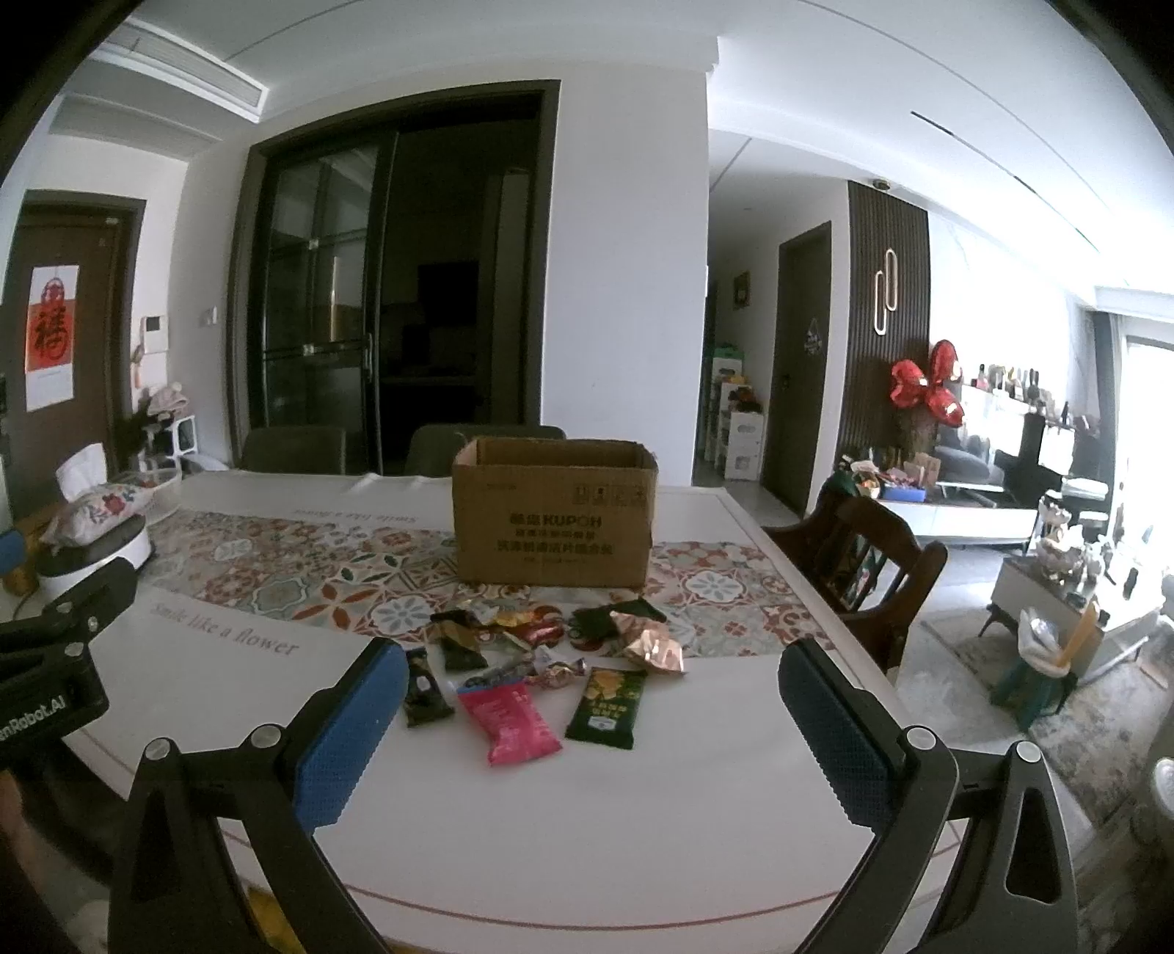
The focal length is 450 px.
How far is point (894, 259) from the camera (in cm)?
201.4
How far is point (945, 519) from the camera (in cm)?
218.1
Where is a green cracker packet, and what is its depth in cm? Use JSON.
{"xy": [605, 717], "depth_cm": 32.3}
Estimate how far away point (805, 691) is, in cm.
8.9
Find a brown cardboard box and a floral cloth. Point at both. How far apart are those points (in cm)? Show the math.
Brown cardboard box: at (540, 511), depth ≈ 49.9 cm
Floral cloth: at (381, 581), depth ≈ 51.5 cm
Difference in the image plane ≈ 22.4 cm
Depth difference = 51.5 - 49.9 = 1.6 cm
Straight-line distance = sqrt(difference in the image plane^2 + depth difference^2) = sqrt(22.4^2 + 1.6^2) = 22.5 cm
